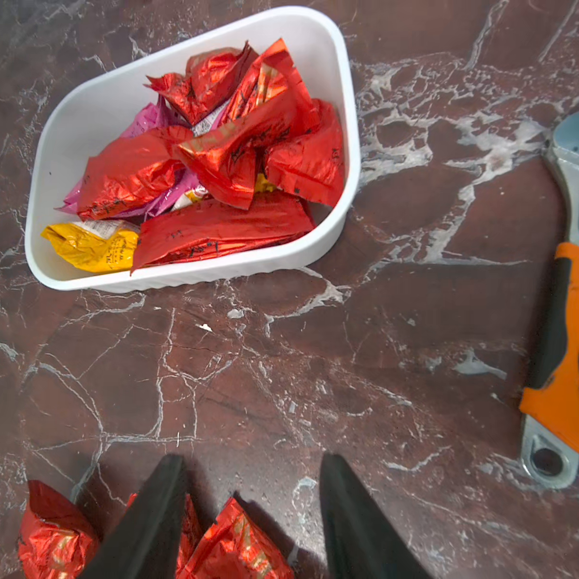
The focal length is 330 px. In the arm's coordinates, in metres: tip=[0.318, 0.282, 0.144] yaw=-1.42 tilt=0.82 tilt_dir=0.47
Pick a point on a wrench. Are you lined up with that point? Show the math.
Wrench: at (576, 311)
Spot straight below the gripper: (314, 430)
Offset right in the image: about 0.143 m
Offset up in the image: about 0.061 m
Image right, in the arm's axes = (cos(yaw), sin(yaw)) = (cos(-1.42), sin(-1.42)) = (0.150, -0.989)
Image up, in the arm's axes = (-sin(yaw), cos(yaw)) = (0.989, 0.150)
Move = offset right * image right + offset up * image up = 0.143 * (0.150, -0.989) + 0.061 * (0.989, 0.150) = (0.082, -0.132) m
New position = tip + move = (0.318, 0.282) + (0.082, -0.132) = (0.400, 0.150) m
Distance to move = sqrt(0.082^2 + (-0.132)^2) = 0.155 m
Lined up (within 0.02 m)? 0.155 >= 0.02, so no
